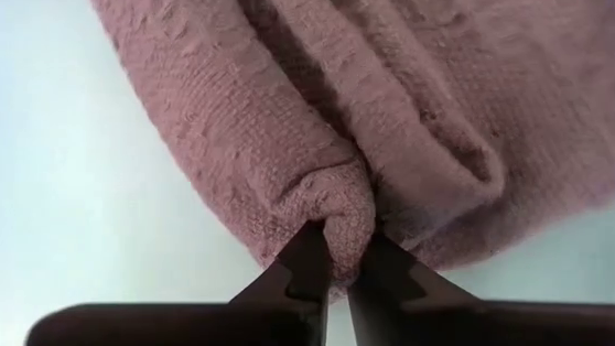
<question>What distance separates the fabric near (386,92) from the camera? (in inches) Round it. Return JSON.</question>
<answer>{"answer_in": 4}</answer>
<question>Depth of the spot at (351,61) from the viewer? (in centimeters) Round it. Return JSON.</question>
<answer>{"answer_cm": 10}</answer>
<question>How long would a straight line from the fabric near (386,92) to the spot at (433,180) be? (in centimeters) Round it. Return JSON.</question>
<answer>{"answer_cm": 3}</answer>
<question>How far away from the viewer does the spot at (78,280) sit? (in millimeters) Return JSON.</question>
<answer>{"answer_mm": 150}</answer>
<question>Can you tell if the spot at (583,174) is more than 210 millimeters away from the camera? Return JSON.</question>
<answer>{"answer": false}</answer>
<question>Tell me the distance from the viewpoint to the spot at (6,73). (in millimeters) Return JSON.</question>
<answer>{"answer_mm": 151}</answer>
